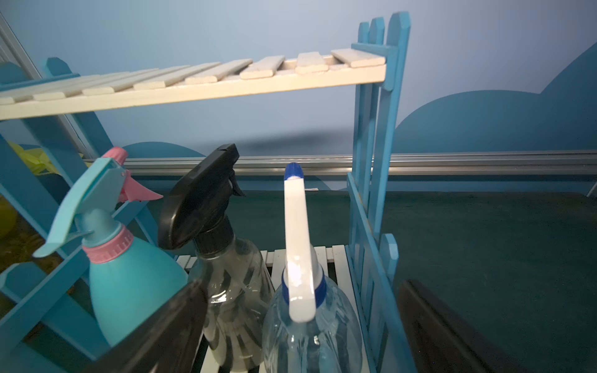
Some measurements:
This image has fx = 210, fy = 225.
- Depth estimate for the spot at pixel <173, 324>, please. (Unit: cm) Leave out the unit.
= 6.4
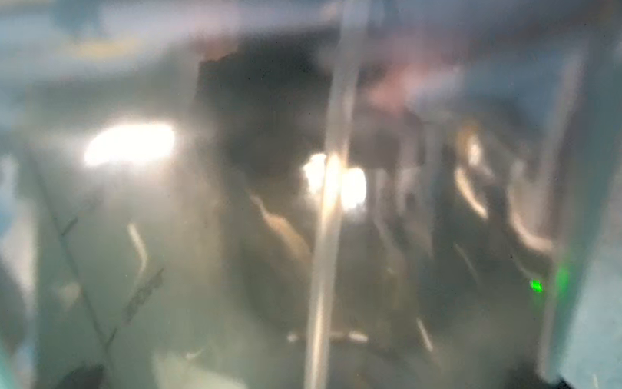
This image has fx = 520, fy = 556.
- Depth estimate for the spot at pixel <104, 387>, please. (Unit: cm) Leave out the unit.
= 10.1
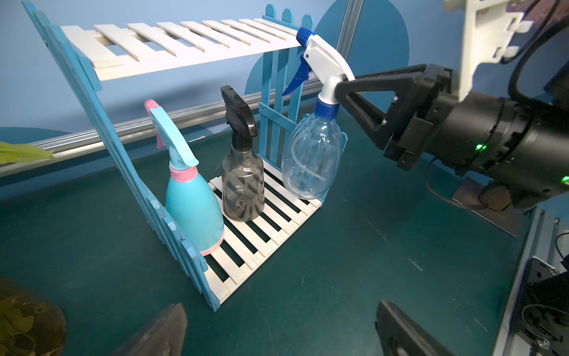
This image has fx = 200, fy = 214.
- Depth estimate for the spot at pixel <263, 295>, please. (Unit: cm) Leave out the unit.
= 31.1
